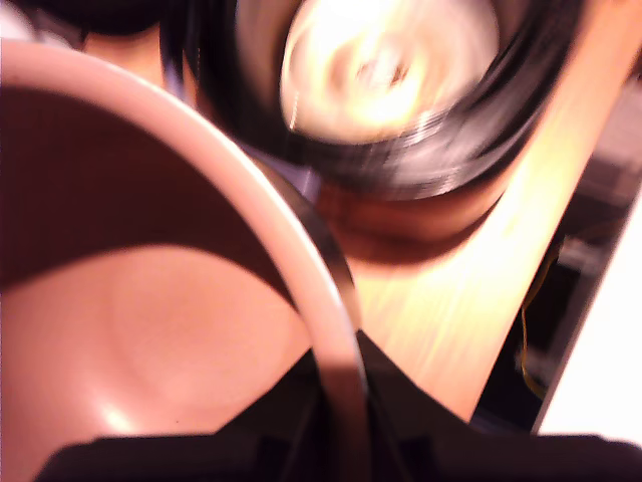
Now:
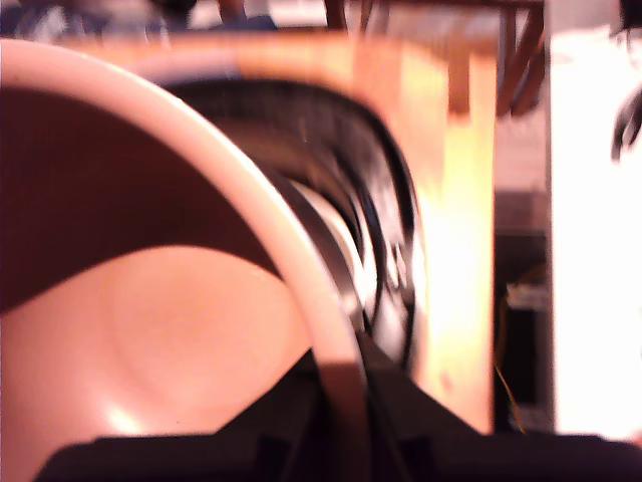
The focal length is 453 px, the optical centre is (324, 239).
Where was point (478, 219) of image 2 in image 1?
[596, 93]
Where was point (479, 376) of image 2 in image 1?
[540, 231]
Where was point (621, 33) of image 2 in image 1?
out of view
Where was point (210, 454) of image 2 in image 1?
on the gripper
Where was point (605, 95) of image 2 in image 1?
out of view
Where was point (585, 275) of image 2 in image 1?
out of view
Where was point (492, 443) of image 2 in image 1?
on the gripper
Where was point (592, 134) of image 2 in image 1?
out of view
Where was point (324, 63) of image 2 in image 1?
out of view
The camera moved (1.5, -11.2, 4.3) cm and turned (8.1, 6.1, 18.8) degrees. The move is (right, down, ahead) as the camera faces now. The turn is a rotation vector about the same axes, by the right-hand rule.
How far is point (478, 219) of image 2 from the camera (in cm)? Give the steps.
Same point in image 1: (596, 93)
Lens distortion: small
With the camera's turn undone = (596, 93) rotated by (-8.1, -6.1, -18.8) degrees = (480, 101)
Disparity in y = 101 − 219 = -118 px
Pixels from centre = 101 − 239 = -138 px
Depth = (focal length × move down − pixels from centre × move ahead) / disparity = (453 × (-11.2) − (-138) × 4.3) / (-118) = (-5073.6 − (-593.4)) / (-118) = -4480.2 / (-118) = 38.0 cm
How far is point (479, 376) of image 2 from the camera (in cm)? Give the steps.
Same point in image 1: (540, 231)
Lens distortion: small
With the camera's turn undone = (540, 231) rotated by (-8.1, -6.1, -18.8) degrees = (481, 234)
Disparity in y = 234 − 376 = -142 px
Pixels from centre = 234 − 239 = -5 px
Depth = (focal length × move down − pixels from centre × move ahead) / disparity = (453 × (-11.2) − (-5) × 4.3) / (-142) = (-5073.6 − (-21.5)) / (-142) = -5052.1 / (-142) = 35.6 cm
